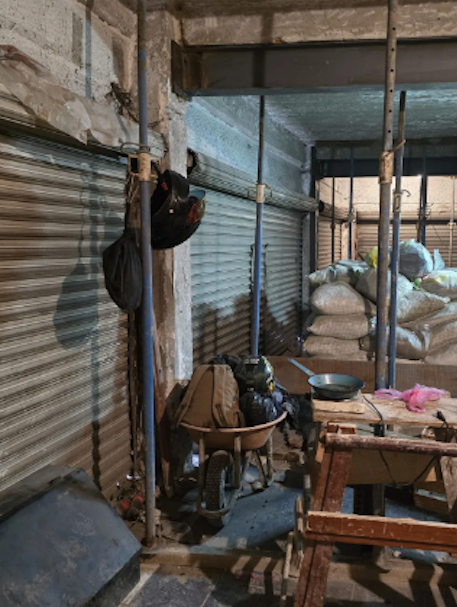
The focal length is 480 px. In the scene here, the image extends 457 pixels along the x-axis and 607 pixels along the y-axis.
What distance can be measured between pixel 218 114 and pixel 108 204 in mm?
2162

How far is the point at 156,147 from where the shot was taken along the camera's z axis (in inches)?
147

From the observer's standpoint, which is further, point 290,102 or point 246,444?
point 290,102

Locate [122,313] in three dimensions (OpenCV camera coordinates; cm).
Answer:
(-87, 8, 397)

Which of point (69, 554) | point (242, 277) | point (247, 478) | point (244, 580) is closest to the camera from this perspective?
point (69, 554)

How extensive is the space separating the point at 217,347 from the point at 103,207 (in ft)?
7.66

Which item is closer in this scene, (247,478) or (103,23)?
(103,23)

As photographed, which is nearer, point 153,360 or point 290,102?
point 153,360

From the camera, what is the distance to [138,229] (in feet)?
10.9

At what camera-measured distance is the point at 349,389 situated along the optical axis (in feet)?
9.44

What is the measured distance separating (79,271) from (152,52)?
1.94m

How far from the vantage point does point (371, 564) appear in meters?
3.15

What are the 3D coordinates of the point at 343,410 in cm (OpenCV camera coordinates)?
(65, 61, 270)

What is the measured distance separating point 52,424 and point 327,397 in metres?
1.79

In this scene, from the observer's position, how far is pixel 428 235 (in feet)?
33.8

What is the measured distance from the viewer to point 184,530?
3.69 m

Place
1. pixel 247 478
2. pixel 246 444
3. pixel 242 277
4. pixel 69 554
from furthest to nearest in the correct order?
1. pixel 242 277
2. pixel 247 478
3. pixel 246 444
4. pixel 69 554

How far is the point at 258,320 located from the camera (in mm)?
5767

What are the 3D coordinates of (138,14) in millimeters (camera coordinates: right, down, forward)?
(-576, -1843, 2998)

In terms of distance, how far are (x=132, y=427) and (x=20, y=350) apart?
1.53 m

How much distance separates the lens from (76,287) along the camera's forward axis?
3.36 meters

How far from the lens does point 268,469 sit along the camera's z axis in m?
4.38

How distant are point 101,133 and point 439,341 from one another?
4.20m
